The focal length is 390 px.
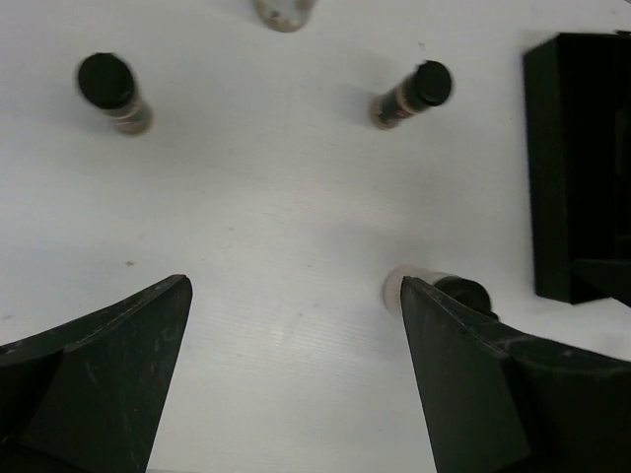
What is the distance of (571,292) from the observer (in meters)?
0.459

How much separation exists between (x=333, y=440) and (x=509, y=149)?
42.0 cm

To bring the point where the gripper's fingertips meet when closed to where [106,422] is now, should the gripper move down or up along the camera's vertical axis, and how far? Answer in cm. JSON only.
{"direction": "down", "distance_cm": 2.6}

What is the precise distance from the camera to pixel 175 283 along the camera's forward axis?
0.135 m

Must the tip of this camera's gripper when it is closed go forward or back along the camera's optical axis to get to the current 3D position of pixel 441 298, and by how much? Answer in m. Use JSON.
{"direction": "back", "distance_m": 0.032}

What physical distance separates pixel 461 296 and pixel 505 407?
0.299 meters

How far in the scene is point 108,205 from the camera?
14.94 inches

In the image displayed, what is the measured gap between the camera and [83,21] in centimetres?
36.7

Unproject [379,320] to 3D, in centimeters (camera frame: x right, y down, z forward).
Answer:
(8.4, 9.5, 45.6)

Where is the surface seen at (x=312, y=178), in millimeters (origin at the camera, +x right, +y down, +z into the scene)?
(4, -68, 429)

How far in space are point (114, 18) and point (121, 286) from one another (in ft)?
0.864

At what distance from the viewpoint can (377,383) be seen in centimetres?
46.0

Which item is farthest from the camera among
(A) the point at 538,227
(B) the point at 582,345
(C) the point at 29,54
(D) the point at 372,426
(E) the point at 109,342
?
(B) the point at 582,345

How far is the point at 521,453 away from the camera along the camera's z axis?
0.070 meters

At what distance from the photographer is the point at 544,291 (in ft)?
1.626

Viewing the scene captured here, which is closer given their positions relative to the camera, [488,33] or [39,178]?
[39,178]

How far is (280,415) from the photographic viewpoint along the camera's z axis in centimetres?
43.2

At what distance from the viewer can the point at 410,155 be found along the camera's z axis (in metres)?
0.458

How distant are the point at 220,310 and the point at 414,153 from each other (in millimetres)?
287

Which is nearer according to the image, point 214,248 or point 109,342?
point 109,342

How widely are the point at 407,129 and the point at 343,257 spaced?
6.67 inches

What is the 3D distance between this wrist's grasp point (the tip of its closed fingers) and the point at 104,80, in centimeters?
23.3

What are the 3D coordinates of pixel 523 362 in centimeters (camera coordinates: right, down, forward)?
(3.8, 2.2, 6.8)

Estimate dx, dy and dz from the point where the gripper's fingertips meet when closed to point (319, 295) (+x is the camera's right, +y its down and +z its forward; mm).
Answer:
(19, 45, 288)

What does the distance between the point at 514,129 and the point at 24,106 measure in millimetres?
547

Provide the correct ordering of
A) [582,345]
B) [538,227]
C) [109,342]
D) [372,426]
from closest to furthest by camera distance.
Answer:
[109,342] < [372,426] < [538,227] < [582,345]
